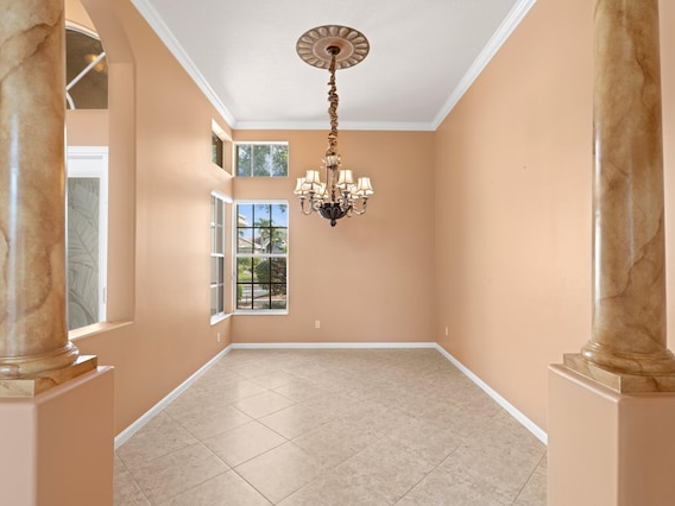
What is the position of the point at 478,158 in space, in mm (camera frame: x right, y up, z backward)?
(1590, 1066, -3697)

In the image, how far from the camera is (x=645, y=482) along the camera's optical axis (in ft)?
3.50

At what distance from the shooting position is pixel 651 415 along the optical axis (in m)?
1.07

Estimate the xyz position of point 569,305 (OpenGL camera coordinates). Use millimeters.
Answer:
(1585, -361, -2232)

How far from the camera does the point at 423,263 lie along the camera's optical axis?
5.21m

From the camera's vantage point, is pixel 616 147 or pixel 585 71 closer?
pixel 616 147

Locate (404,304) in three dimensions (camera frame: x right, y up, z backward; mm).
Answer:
(1065, -820, -5195)

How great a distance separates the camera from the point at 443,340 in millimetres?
4787

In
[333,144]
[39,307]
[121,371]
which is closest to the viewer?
[39,307]

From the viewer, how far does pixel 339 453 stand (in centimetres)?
230

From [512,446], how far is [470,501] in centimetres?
78

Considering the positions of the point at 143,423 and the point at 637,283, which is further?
the point at 143,423

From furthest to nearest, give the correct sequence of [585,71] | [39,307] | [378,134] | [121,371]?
[378,134] > [121,371] > [585,71] > [39,307]

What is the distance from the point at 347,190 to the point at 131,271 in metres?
2.09

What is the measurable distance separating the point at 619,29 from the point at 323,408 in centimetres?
314

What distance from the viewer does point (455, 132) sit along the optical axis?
4.35m

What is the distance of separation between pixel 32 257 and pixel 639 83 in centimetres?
232

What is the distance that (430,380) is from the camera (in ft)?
12.4

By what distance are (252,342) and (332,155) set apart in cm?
330

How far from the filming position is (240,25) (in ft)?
9.85

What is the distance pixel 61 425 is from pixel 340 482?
1.52 m

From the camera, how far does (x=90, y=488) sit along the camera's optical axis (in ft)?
4.21

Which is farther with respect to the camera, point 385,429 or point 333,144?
point 333,144
